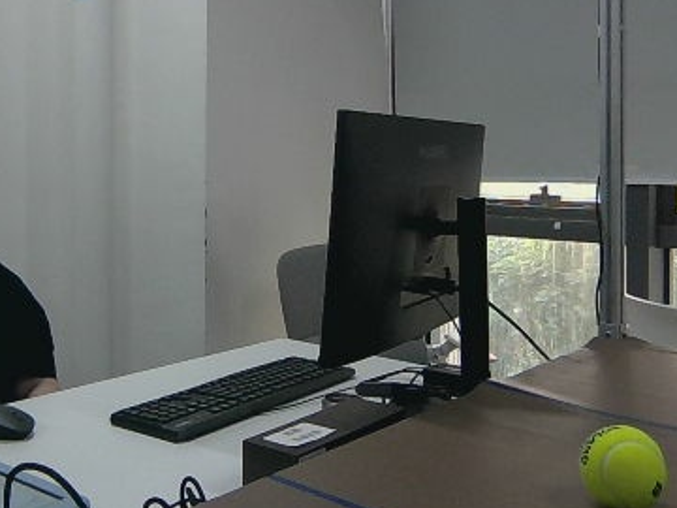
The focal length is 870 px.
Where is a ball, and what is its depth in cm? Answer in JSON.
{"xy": [623, 467], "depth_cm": 70.3}
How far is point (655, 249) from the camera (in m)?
2.785
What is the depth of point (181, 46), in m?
2.587
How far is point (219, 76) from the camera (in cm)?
257.8
